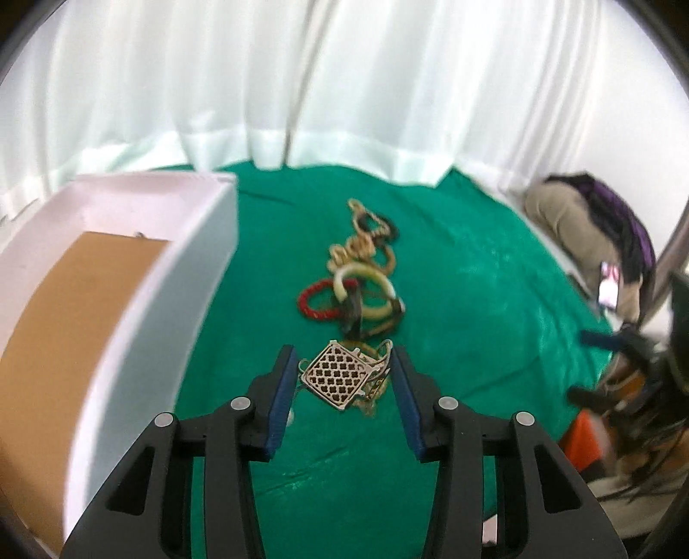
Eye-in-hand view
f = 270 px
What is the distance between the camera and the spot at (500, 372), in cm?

27.1 cm.

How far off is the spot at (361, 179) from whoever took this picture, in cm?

55.4 cm.

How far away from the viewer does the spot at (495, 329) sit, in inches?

12.6 in.

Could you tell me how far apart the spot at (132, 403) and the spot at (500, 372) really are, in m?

0.360 m.

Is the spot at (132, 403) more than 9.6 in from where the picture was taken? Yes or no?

No.

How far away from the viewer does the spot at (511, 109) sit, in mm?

628 mm.

